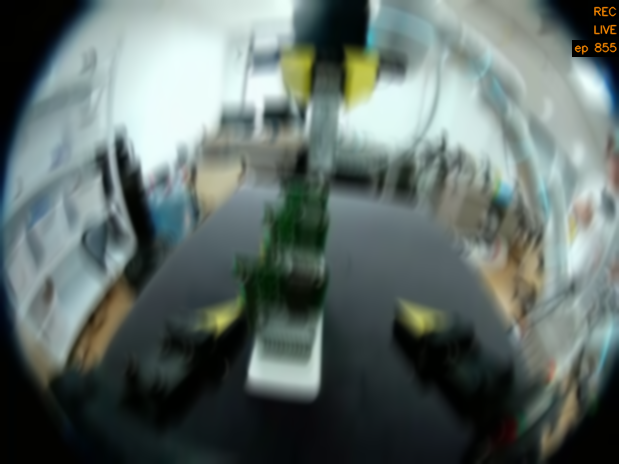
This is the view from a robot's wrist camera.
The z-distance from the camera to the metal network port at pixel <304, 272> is 12 cm.
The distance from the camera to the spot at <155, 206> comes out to 134 cm.
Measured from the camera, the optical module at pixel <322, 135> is 9 cm away.
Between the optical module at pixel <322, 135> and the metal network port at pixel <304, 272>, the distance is 8 cm.
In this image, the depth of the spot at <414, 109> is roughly 237 cm.
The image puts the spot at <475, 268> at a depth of 40 cm.
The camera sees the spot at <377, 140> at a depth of 268 cm.
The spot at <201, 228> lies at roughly 40 cm from the camera.
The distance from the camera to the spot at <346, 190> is 70 cm.
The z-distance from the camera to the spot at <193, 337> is 6 cm.
